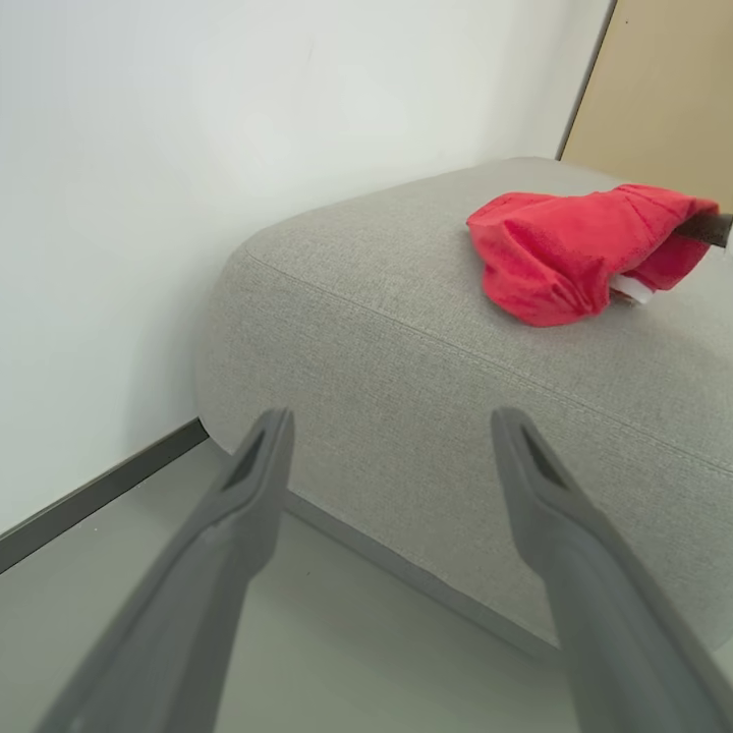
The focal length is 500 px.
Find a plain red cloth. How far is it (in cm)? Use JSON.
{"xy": [567, 256], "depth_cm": 36.8}
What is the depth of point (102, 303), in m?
0.465
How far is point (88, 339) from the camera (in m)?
0.469
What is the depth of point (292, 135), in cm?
56.3
